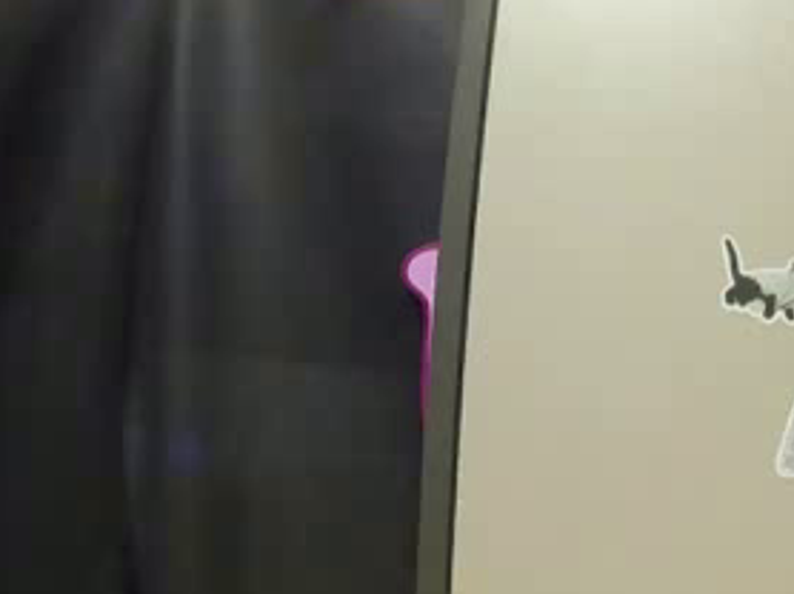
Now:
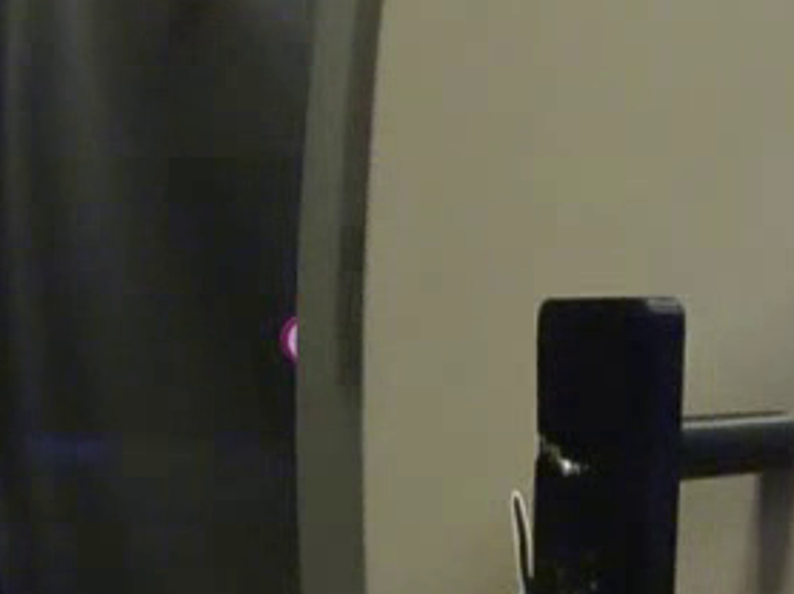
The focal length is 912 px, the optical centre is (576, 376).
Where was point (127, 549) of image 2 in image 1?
[245, 451]
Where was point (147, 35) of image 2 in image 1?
[298, 20]
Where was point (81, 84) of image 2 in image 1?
[241, 58]
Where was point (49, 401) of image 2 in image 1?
[192, 318]
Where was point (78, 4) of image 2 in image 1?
out of view
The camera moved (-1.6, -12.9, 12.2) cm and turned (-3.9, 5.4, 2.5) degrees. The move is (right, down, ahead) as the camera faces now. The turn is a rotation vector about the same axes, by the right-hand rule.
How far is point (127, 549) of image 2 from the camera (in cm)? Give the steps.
Same point in image 1: (245, 451)
Lens distortion: too large to triangulate
Depth ≈ 71.9 cm
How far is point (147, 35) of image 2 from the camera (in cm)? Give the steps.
Same point in image 1: (298, 20)
Lens distortion: too large to triangulate
Depth ≈ 68.0 cm
